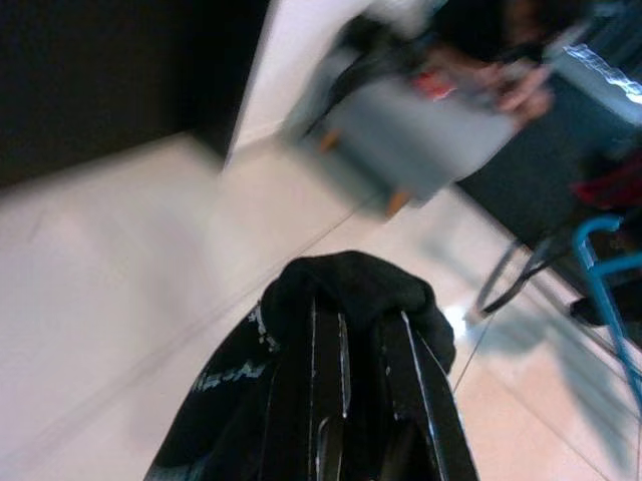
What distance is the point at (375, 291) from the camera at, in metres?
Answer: 0.089
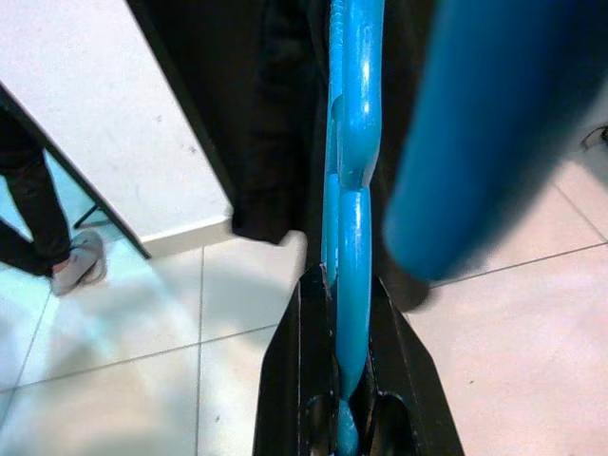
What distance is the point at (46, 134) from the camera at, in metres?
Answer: 0.895
